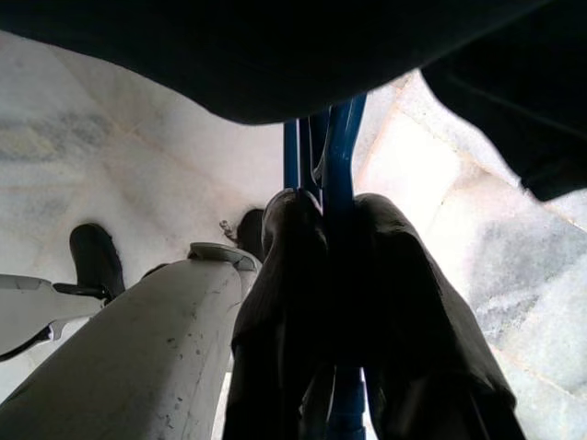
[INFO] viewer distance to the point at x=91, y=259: 61.3 cm
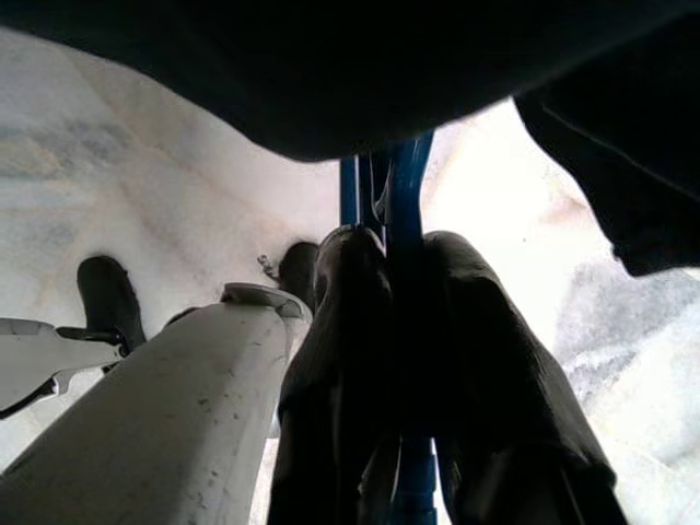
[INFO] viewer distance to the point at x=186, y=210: 61.1 cm
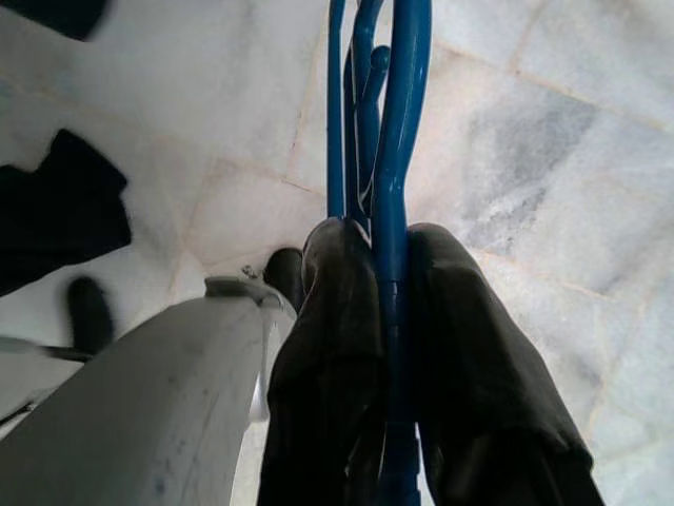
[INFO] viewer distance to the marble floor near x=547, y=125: 61.8 cm
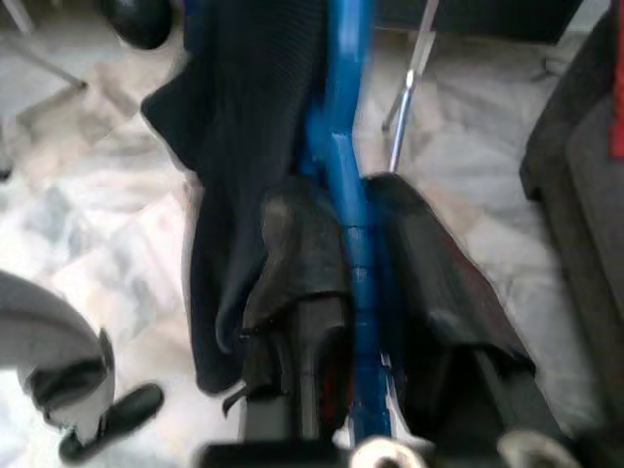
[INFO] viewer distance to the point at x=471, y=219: 99.1 cm
